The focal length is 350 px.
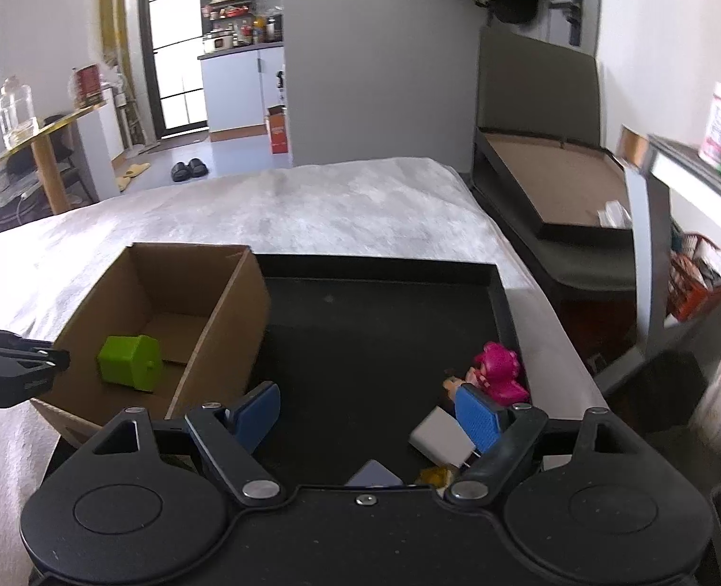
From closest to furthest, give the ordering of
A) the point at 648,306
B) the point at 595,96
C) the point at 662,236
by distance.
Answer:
1. the point at 662,236
2. the point at 648,306
3. the point at 595,96

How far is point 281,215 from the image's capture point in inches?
21.76

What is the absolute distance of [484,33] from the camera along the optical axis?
0.607 m

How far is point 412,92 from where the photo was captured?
1392 millimetres

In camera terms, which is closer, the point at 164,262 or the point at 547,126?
the point at 164,262

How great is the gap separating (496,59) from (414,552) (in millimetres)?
878

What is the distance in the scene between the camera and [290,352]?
0.329 m

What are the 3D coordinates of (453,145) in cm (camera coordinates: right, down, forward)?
(45.0, -72.2, 157.7)

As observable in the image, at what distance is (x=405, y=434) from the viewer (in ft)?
0.866

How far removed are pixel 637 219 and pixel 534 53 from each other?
602mm

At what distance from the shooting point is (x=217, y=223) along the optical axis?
21.64 inches

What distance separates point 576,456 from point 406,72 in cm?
162.0

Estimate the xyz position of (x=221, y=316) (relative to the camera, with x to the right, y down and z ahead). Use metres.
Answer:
(-0.099, 0.016, 0.239)

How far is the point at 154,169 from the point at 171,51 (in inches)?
49.19

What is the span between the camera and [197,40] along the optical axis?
2216mm

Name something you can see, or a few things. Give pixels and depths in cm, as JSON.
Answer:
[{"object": "green block", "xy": [130, 363], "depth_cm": 25.1}, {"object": "black tray", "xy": [376, 332], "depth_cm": 34.5}]

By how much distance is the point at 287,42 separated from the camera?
118.7 cm
